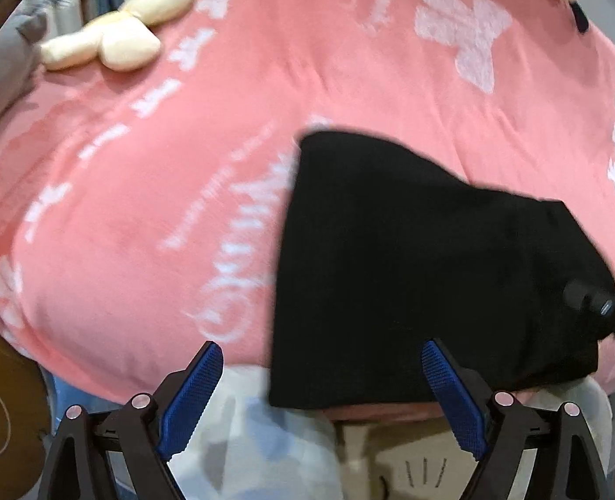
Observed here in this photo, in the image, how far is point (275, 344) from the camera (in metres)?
0.136

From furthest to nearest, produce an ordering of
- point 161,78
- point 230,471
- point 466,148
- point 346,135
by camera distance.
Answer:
point 161,78
point 466,148
point 346,135
point 230,471

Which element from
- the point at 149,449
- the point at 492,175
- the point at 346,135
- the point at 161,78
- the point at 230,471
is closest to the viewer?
the point at 149,449

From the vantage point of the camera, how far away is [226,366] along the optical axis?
183mm

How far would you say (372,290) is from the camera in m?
0.139

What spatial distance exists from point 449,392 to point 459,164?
1.161 ft

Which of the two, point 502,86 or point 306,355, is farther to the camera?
point 502,86

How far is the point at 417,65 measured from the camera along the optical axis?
40.2 cm

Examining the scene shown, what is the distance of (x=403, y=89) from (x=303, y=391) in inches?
19.06

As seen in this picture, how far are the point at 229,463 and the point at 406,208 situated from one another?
18.6cm

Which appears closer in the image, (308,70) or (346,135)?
(346,135)

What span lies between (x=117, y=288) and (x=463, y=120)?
0.568m

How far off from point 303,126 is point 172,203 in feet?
0.577

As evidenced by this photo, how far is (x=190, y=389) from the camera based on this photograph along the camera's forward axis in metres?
0.077

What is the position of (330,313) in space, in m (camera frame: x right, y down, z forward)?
(0.012, 0.032, 0.134)

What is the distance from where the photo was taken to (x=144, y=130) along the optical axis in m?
0.340

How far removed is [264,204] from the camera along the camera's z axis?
0.734ft

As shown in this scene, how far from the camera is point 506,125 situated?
0.391 meters

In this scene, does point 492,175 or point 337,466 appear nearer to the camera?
point 337,466

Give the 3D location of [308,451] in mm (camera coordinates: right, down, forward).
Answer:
(-1, 126, 136)

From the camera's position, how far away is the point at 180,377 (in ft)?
0.260

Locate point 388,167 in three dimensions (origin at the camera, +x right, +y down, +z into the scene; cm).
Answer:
(5.6, -5.9, 18.1)

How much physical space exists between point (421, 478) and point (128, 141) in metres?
0.525
